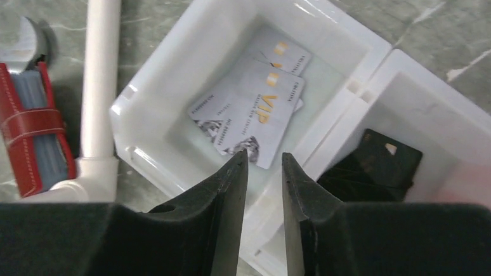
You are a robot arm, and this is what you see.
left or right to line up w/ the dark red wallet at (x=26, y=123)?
Should be left.
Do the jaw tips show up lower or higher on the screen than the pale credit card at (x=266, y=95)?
The jaw tips are lower in the frame.
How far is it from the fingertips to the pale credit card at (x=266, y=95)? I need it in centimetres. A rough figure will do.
Looks like 10cm.
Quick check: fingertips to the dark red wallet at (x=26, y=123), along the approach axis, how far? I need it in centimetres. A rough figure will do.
Estimated 5cm.
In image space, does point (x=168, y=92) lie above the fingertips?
Yes.
